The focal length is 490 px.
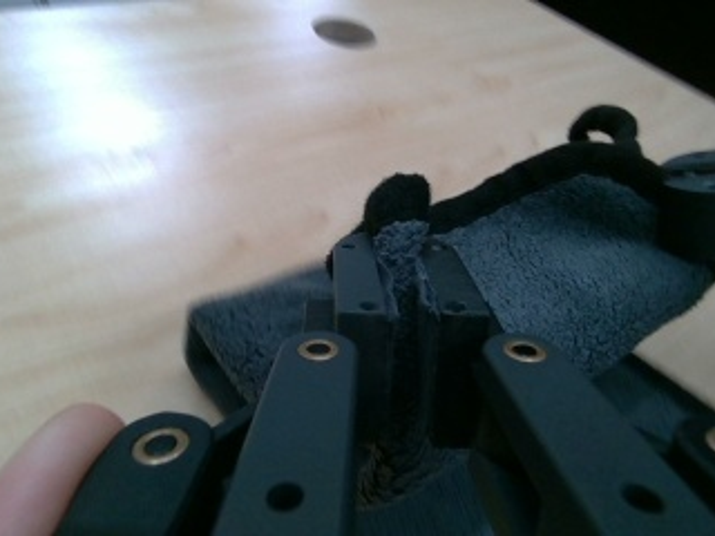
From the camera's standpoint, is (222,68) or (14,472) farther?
(222,68)

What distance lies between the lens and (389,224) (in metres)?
0.11

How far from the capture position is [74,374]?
15.9cm

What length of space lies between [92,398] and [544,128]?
0.31 m

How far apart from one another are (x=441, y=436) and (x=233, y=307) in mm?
88

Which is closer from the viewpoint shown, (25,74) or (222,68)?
(25,74)

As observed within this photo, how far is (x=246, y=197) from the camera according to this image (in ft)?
0.76

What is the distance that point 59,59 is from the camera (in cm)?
27.9

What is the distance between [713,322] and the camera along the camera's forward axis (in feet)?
0.78

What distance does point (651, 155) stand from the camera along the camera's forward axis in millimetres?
334

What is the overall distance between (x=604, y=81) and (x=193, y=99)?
325 millimetres

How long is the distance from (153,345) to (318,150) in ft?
0.47

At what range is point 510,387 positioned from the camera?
65mm

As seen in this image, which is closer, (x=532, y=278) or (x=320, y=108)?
(x=532, y=278)

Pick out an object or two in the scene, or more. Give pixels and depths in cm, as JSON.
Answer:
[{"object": "fleecy cloth", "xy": [537, 262], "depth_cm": 12.5}]

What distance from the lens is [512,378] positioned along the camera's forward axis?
6.7 centimetres

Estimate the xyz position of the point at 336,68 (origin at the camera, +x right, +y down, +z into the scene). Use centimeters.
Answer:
(-1.5, -13.8, 33.4)

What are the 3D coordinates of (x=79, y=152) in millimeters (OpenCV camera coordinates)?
(-135, -56, 230)
